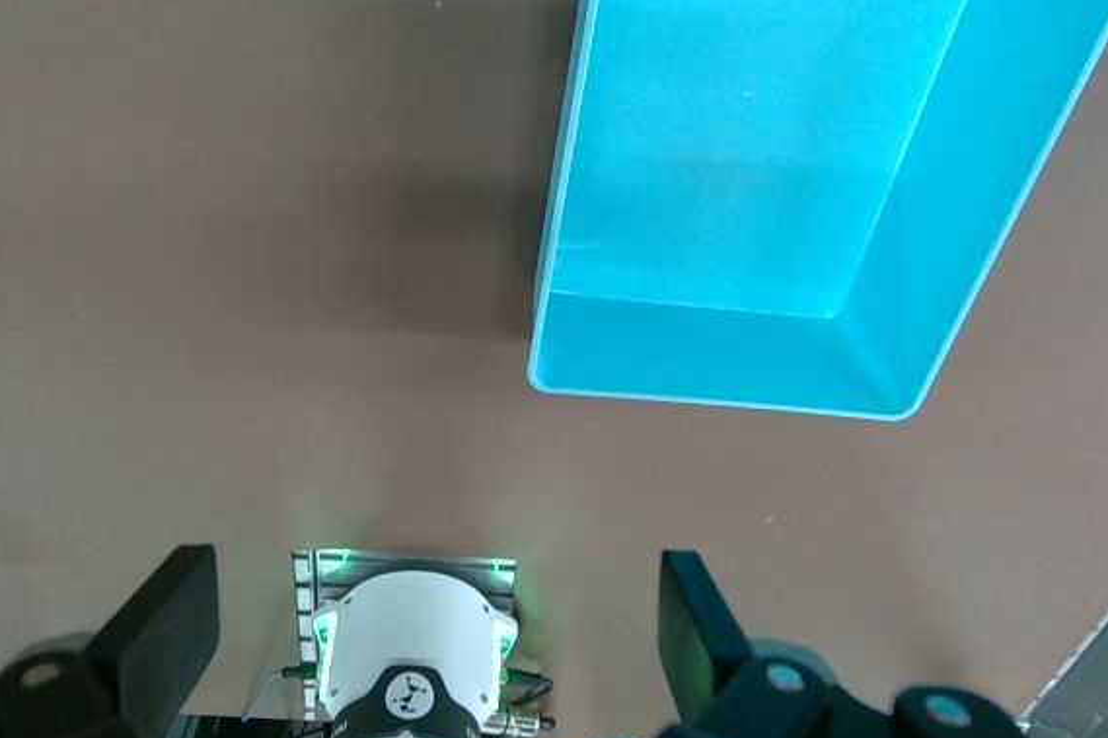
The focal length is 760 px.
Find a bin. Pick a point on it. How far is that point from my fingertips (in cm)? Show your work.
Where the fingertips would meet: pixel (445, 569), depth ≈ 16.4 cm
Bin: pixel (725, 361), depth ≈ 48.2 cm
Ahead = object depth − fingertip depth = 48.2 − 16.4 = 31.8 cm
Right of the fingertips ≈ 15.8 cm
Down from the fingertips ≈ -1.8 cm
Total distance = √(ahead² + right² + down²) = √(31.8² + 15.8² + (-1.8)²) = 35.6 cm
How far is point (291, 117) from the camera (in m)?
0.458
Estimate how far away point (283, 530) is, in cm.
64.6
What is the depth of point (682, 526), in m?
0.649
